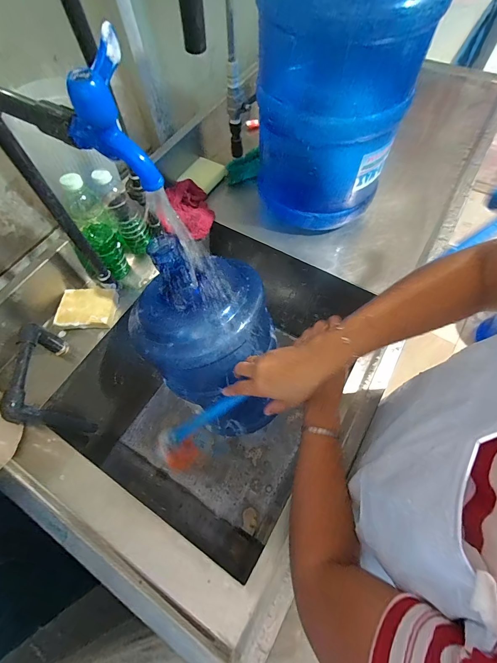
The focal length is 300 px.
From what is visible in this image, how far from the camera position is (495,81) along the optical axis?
2.898 ft

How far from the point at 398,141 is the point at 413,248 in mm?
367

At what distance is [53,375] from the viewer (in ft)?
2.77

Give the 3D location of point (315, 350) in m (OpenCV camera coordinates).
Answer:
(0.083, 0.024, 0.374)

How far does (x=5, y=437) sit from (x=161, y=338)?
0.27 metres

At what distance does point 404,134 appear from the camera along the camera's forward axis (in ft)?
2.65

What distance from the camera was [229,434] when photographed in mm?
694

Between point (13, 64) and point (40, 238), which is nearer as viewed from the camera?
point (13, 64)

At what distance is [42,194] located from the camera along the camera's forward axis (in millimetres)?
402

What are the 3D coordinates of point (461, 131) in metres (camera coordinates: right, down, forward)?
(0.567, -0.533, 0.806)

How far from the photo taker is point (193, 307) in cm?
48.6

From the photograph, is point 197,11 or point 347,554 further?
point 347,554

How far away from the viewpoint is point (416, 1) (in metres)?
0.35

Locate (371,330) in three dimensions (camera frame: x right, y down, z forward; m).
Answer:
(0.147, -0.001, 0.362)

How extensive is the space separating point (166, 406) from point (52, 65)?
2.486 ft

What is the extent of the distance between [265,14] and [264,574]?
0.74 metres

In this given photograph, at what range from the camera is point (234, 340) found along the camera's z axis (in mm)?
478

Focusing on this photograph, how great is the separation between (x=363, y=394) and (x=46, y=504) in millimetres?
519

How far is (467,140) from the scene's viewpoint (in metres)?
0.79

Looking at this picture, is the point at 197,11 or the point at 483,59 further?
the point at 483,59

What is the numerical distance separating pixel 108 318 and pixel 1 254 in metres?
0.26

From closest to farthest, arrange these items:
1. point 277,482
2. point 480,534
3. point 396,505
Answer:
point 480,534 → point 396,505 → point 277,482

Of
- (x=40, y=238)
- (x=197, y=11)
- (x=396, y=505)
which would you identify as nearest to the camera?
(x=396, y=505)
